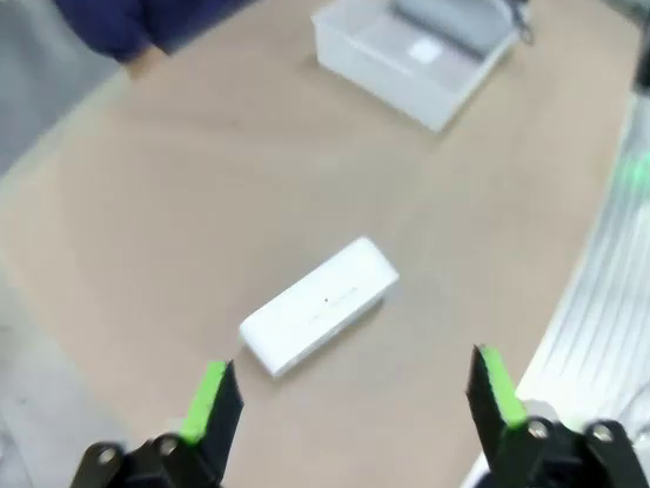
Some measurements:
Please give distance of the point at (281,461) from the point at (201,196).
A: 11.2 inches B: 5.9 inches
A
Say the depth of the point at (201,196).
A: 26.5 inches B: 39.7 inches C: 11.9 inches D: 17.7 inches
D
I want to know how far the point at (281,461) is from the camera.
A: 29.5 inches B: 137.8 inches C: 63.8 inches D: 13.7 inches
D
